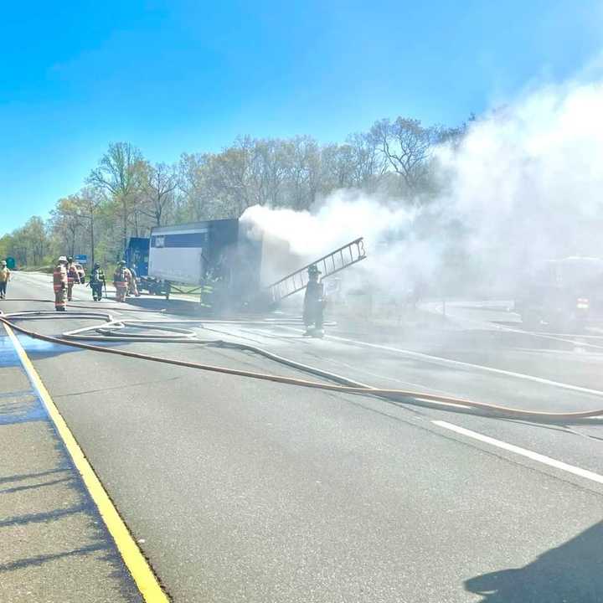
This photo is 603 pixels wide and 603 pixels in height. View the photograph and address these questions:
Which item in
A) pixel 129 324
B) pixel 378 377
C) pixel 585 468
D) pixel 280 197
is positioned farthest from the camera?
pixel 280 197

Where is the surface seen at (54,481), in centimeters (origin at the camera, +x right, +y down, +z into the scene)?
(-178, 130, 444)

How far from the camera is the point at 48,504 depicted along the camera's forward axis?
13.2 feet

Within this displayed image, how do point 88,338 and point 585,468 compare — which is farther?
point 88,338

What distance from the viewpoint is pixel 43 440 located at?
5.47m

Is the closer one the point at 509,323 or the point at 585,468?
the point at 585,468

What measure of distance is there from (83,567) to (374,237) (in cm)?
1963

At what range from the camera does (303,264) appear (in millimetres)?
22750

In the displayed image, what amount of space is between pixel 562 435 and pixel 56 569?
4.71 metres

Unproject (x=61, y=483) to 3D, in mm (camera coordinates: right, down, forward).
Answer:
(-1708, 1297, 4387)

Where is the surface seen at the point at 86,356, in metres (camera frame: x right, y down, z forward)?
(-3.73, 0.95, 10.69)

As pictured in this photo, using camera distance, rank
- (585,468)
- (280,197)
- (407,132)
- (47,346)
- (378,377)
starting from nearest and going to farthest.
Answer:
(585,468) < (378,377) < (47,346) < (407,132) < (280,197)

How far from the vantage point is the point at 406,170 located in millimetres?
35094

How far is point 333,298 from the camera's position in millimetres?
22594

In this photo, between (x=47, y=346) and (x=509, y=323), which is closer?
(x=47, y=346)

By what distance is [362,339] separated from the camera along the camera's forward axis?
14641 mm

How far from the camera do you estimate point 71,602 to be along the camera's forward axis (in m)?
2.86

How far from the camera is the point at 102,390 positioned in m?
7.80

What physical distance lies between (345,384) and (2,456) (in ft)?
14.8

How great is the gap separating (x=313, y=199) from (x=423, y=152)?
18.2m

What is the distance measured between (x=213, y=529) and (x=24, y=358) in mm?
7765

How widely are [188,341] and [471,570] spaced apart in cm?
1011

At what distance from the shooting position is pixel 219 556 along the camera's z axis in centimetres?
332
